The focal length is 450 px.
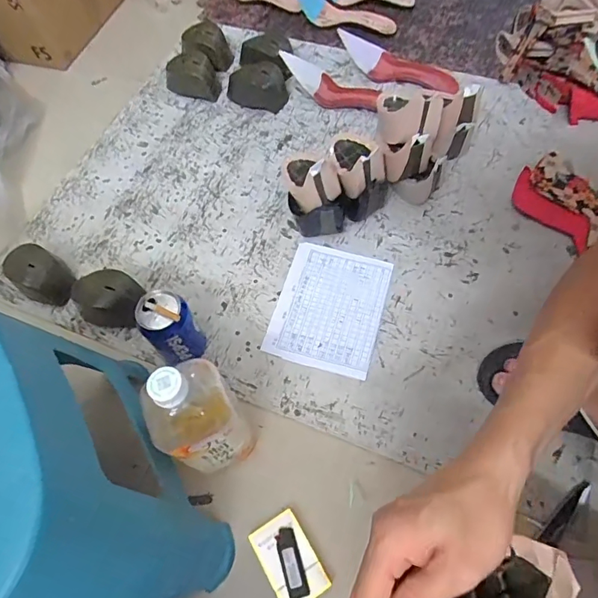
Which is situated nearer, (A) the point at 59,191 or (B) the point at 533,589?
(B) the point at 533,589

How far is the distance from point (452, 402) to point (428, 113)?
395 mm

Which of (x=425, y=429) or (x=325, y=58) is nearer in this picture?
(x=425, y=429)

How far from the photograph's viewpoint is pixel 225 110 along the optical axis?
0.86 meters

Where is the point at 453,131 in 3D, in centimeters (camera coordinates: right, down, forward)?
(23.8, -25.8, 68.8)

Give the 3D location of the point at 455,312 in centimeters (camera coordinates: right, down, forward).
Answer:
(22.4, 1.9, 63.8)

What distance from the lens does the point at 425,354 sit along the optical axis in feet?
2.00

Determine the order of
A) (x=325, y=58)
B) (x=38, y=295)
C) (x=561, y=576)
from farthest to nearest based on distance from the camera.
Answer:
(x=325, y=58), (x=38, y=295), (x=561, y=576)

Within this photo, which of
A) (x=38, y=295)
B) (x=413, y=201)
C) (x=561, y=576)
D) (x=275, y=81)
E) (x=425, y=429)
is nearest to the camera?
(x=561, y=576)

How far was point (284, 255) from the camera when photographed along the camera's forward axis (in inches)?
27.29

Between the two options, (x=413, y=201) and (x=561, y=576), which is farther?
(x=413, y=201)

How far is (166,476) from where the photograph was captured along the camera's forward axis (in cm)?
43.5

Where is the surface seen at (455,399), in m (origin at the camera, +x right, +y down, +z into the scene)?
(0.202, 0.129, 0.576)

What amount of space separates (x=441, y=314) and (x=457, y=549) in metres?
0.41

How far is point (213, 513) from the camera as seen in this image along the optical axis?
1.757 feet

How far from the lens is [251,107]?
0.85 m

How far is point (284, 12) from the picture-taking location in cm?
99.6

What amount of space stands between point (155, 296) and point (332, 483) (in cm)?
31.4

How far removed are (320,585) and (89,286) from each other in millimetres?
467

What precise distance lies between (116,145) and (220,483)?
2.100ft

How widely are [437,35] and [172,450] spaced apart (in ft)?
3.20

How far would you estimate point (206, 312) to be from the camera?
2.156 feet

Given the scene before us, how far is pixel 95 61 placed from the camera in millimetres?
1005
